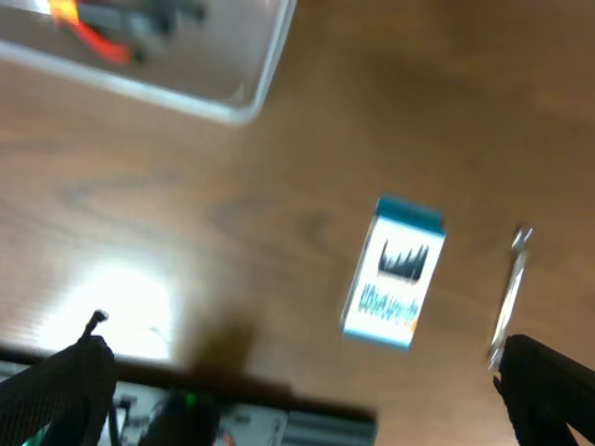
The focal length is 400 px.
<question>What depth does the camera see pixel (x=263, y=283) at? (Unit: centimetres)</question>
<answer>41.9 cm</answer>
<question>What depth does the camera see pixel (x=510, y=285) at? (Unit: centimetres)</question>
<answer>45.5 cm</answer>
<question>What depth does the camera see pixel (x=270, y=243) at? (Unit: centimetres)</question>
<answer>41.6 cm</answer>
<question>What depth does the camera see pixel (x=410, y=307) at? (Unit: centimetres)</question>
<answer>41.9 cm</answer>
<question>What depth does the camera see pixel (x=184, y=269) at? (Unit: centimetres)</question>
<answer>40.7 cm</answer>
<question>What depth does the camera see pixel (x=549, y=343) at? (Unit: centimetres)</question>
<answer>47.2 cm</answer>
